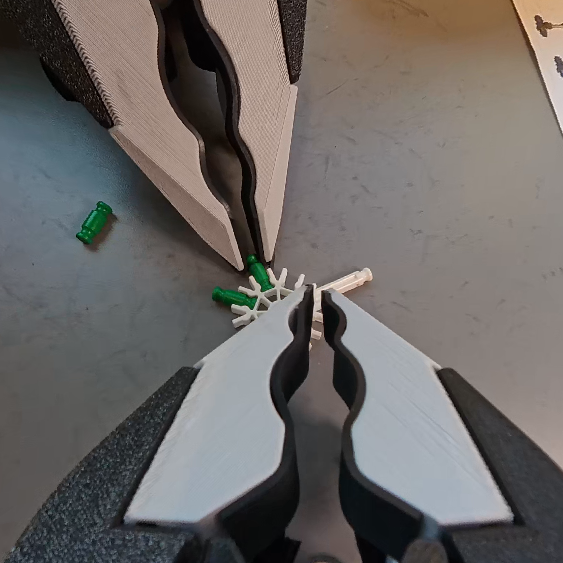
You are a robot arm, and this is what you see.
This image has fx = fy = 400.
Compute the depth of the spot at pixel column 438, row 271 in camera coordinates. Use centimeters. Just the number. 17.6
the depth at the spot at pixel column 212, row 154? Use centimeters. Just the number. 19.5
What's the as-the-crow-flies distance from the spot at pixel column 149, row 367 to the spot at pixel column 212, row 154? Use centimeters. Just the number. 10.1
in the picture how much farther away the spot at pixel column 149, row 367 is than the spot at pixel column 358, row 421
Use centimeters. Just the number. 7.7
